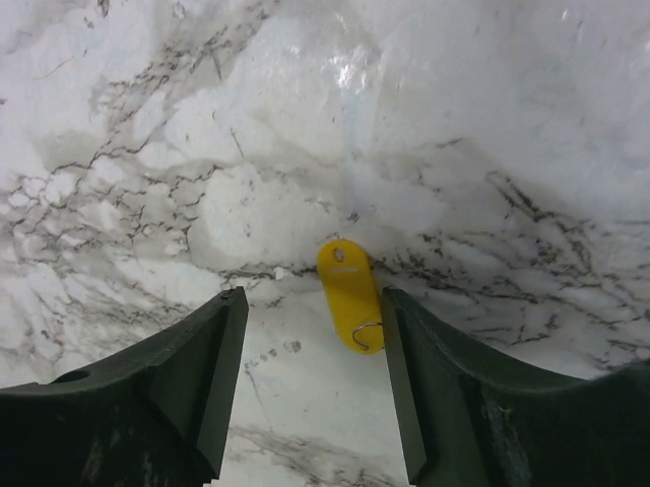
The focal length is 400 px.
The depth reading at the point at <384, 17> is 119 millimeters.
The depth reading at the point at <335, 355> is 175 millimeters.
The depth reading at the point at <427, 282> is 143 millimeters.
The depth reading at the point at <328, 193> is 148 millimeters.
